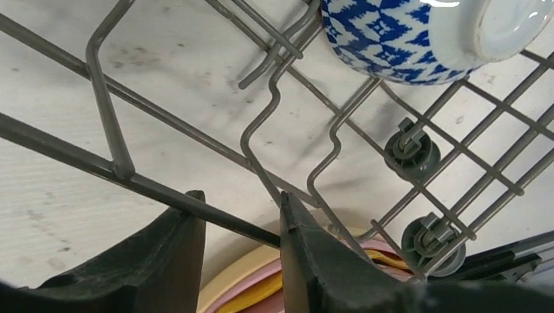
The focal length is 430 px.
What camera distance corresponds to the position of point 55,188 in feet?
0.65

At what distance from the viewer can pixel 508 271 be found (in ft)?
1.75

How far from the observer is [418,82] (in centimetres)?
20.3

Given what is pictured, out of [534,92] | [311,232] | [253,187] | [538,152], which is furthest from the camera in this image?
[538,152]

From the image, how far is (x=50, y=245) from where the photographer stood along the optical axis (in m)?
0.22

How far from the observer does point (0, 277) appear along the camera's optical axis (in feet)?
0.70

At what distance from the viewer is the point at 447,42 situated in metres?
0.18

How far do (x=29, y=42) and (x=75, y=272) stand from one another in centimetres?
11.6

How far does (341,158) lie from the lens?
28.0cm

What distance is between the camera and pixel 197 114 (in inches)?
8.34

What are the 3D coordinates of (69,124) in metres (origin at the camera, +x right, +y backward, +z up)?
(-0.091, -0.184, 0.014)

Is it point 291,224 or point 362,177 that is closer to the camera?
point 291,224

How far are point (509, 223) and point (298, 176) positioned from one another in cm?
30.8

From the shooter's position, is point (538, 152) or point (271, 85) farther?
point (538, 152)

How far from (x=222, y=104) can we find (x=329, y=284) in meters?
0.15

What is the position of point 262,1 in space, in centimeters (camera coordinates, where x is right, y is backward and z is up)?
(-0.7, -19.3, 7.0)

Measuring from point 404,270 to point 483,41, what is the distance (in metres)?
0.17

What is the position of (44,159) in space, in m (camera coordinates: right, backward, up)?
(-0.104, -0.188, -0.001)

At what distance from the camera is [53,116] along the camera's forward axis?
179mm

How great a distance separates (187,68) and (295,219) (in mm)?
110

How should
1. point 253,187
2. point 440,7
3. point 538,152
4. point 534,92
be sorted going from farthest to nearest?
point 538,152, point 534,92, point 253,187, point 440,7

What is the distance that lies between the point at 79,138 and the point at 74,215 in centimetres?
4.6

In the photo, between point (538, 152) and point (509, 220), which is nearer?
point (538, 152)
